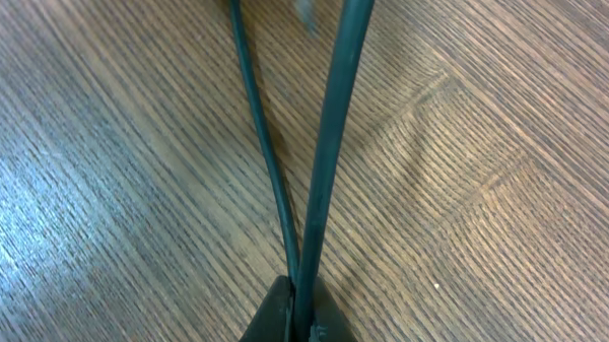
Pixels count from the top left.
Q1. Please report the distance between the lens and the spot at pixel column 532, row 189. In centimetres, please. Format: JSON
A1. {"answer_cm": 10.7}

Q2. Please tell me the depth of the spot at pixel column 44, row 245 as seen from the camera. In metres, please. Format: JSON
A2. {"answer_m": 0.102}

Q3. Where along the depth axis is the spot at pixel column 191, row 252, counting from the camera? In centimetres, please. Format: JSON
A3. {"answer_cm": 10.2}

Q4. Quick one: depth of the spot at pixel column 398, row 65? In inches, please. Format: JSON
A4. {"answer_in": 4.5}

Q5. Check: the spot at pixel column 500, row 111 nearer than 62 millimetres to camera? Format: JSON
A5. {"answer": false}

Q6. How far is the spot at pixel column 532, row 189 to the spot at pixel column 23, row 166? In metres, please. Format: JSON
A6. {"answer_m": 0.167}

